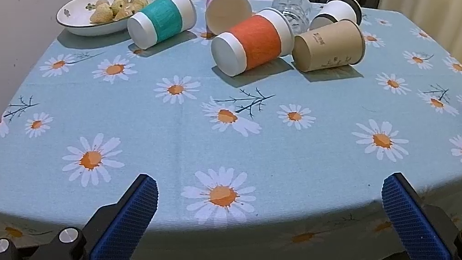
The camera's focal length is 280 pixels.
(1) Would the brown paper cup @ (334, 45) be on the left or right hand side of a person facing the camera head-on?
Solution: left
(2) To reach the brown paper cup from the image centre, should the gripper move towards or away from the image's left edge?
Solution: away from
